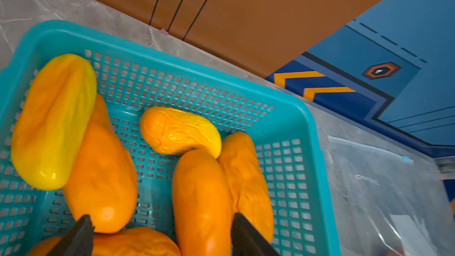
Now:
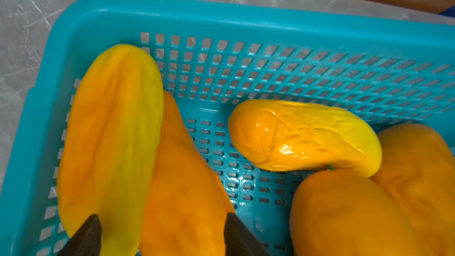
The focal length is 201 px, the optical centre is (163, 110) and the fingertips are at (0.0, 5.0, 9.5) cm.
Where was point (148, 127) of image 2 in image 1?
[84, 105]
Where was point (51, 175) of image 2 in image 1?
[8, 129]
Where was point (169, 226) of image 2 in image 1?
[90, 174]
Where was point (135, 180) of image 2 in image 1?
[72, 134]
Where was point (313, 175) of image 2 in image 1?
[184, 154]
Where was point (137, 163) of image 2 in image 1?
[74, 123]
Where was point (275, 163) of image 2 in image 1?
[164, 145]
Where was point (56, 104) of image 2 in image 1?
[20, 82]
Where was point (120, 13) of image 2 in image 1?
[74, 35]
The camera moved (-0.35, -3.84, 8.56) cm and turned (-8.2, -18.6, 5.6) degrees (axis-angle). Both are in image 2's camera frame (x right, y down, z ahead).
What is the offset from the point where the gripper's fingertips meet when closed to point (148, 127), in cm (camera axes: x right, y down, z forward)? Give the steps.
Match in image 1: (84, 105)
Lens distortion: small
Corrected for the turn = (84, 105) rotated by (8.2, 18.6, -5.6) degrees = (151, 81)
Parallax in y = 81 - 127 = -46 px
Pixels from centre = 81 - 110 = -29 px
Depth = (focal length * move down - pixels from centre * move ahead) / parallax = (201 * (-3.84) - (-29) * 8.56) / (-46) = (-771.84 - (-248.24)) / (-46) = -523.6 / (-46) = 11.4 cm
Right of the camera = (x - centre x) * depth / focal length = (148 - 163) * 11.4 / 201 = -0.9 cm
Down from the camera = (y - centre y) * depth / focal length = (127 - 110) * 11.4 / 201 = 1.0 cm
From the fingertips = (right, down, depth) - fingertips = (-0.9, 1.0, 11.4) - (0.0, 5.0, 9.5) = (-0.9, -4.0, 1.9) cm
Would the fingertips close on that exact spot? no
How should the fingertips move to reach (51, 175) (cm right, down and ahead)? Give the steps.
Match in image 1: (8, 129)
Lens distortion: small
Corrected for the turn = (8, 129) rotated by (8.2, 18.6, -5.6) degrees = (95, 109)
Parallax in y = 109 - 175 = -66 px
Pixels from centre = 109 - 110 = -1 px
Depth = (focal length * move down - pixels from centre * move ahead) / parallax = (201 * (-3.84) - (-1) * 8.56) / (-66) = (-771.84 - (-8.56)) / (-66) = -763.28 / (-66) = 11.6 cm
Right of the camera ≈ -6.5 cm
Down from the camera ≈ 3.5 cm
From the fingertips = (right, down, depth) - fingertips = (-6.5, 3.5, 11.6) - (0.0, 5.0, 9.5) = (-6.5, -1.5, 2.1) cm
Would the fingertips close on that exact spot? no
